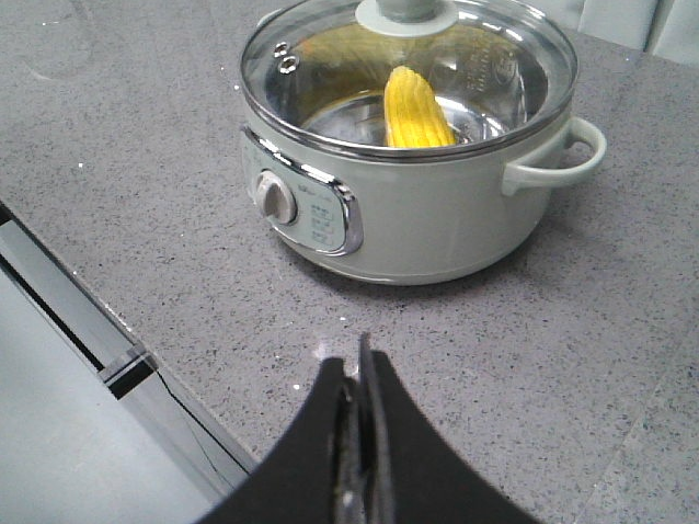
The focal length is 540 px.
Query: Quick one: depth of the spot at (438,353), in millimeters?
Result: 382 mm
Query: Can you tell how far the spot at (252,113) is from the camera, in millimeters?
Result: 361 mm
Query: farther from camera: the spot at (150,340) than the spot at (304,445)? True or false?
Result: True
Query: Is the spot at (581,35) further away from the camera than the spot at (191,162)? True or false?
Result: True
Query: How far does the camera sit from the spot at (466,231), in millimeters?
Result: 359 mm
Query: If you stretched a string from the spot at (191,162) straight to the spot at (150,340), how long would it be, in millimeters?
Result: 209 mm
